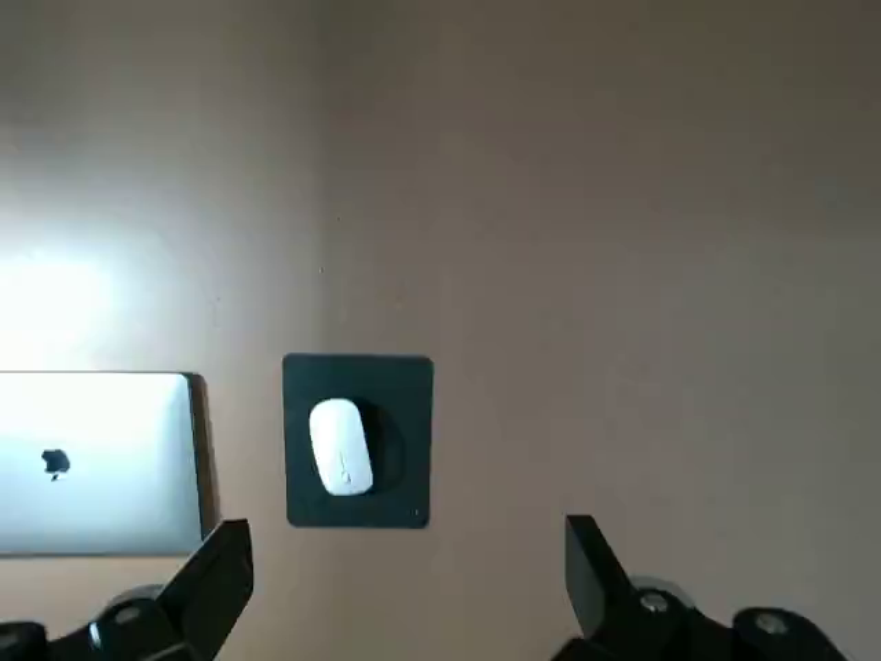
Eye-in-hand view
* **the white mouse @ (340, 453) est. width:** 5.5 centimetres
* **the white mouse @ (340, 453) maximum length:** 10.8 centimetres
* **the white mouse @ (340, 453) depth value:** 56.9 centimetres
